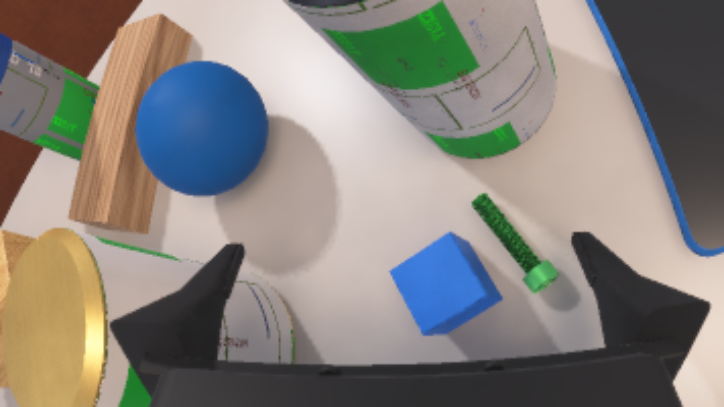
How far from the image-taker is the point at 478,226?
201 millimetres

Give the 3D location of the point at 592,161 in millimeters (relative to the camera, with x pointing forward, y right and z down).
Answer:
(185, 91, -15)

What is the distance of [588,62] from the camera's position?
19.3cm

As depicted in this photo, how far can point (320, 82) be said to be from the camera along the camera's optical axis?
25.6cm

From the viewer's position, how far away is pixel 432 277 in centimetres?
17.7

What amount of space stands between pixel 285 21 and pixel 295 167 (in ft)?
0.31

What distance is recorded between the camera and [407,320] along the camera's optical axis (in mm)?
206

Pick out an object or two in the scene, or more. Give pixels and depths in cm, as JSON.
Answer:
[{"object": "bolt", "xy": [515, 245], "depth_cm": 18.3}, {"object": "phone", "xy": [708, 82], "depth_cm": 16.0}, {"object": "ball", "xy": [202, 129], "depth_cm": 20.9}, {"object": "block", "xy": [444, 285], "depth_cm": 17.4}, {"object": "bottle", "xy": [3, 82], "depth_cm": 24.4}]

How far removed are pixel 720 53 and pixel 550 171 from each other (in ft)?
0.29

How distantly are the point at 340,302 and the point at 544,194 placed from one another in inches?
3.88

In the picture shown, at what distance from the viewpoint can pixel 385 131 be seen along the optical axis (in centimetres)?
23.1

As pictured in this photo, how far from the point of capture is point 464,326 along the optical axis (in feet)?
0.64

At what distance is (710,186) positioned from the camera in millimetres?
153

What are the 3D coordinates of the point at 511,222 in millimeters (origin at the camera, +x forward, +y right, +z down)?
(195, 59, 8)
